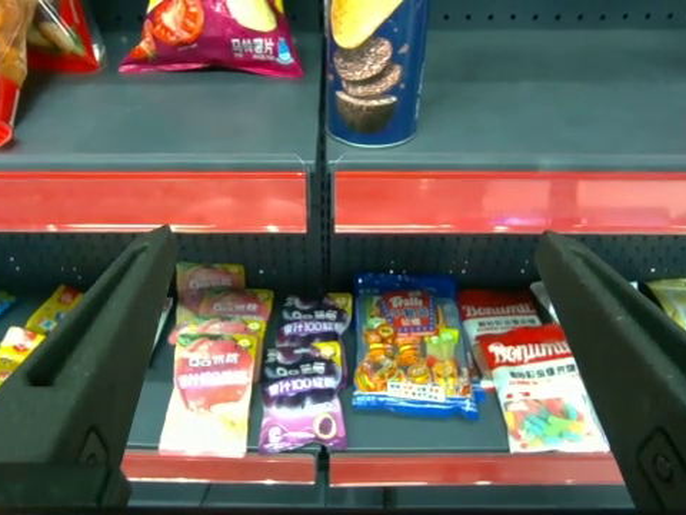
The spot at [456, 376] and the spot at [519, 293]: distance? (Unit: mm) 217 mm
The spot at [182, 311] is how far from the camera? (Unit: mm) 723 mm
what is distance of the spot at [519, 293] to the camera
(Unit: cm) 76.5 cm
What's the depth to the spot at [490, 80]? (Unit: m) 0.409 m
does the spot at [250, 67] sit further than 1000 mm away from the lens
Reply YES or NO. NO
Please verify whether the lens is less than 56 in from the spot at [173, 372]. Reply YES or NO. YES
